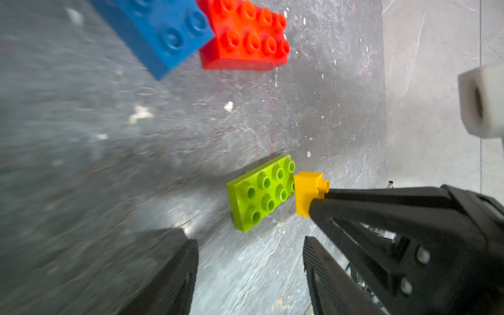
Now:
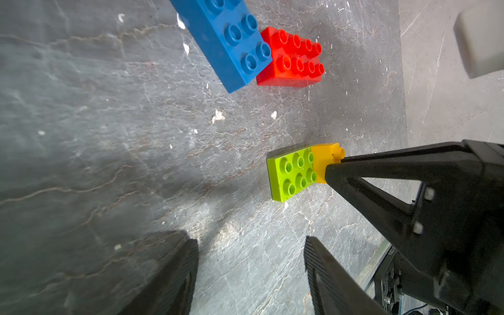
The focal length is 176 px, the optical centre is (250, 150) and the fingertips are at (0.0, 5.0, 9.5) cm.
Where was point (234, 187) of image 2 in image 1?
[174, 201]
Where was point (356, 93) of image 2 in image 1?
[334, 76]
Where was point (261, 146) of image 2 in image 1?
[212, 146]
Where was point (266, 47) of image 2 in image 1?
[200, 17]
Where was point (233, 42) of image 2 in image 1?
[142, 8]
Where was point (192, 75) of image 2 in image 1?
[91, 57]
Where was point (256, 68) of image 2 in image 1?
[184, 46]
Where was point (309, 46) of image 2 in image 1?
[268, 18]
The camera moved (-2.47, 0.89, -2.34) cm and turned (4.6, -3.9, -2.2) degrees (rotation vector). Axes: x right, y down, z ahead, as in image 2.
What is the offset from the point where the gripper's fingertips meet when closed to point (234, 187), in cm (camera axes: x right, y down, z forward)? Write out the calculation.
Match in image 1: (174, 201)
Lens distortion: small
Corrected for the turn = (174, 201) rotated by (-4.6, 3.9, 2.2) degrees = (184, 212)
Shift in x = 184 − 234 = -50 px
Pixels from centre = 184 − 250 = -66 px
Depth = (focal length × move right − pixels from centre × move ahead) ÷ shift = (176 × (-2.47) − (-66) × (-2.34)) ÷ (-50) = (-434.72 − 154.44) ÷ (-50) = -589.16 ÷ (-50) = 11.8 cm
Right of the camera ≈ -1.1 cm
Down from the camera ≈ 2.3 cm
From the fingertips = (right, down, depth) − fingertips = (-1.1, 2.3, 11.8) − (0.0, 5.0, 9.5) = (-1.1, -2.7, 2.3) cm
Between the fingers? no
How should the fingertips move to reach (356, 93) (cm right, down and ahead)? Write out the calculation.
Match in image 1: (334, 76)
Lens distortion: small
Corrected for the turn = (334, 76) rotated by (-4.6, 3.9, 2.2) degrees = (349, 93)
Shift in x = 349 − 356 = -7 px, too small to triangulate
Estimated depth ≈ 26.4 cm
Right of the camera ≈ 15.8 cm
Down from the camera ≈ -8.1 cm
From the fingertips = (right, down, depth) − fingertips = (15.8, -8.1, 26.4) − (0.0, 5.0, 9.5) = (15.8, -13.1, 16.9) cm
Between the fingers? no
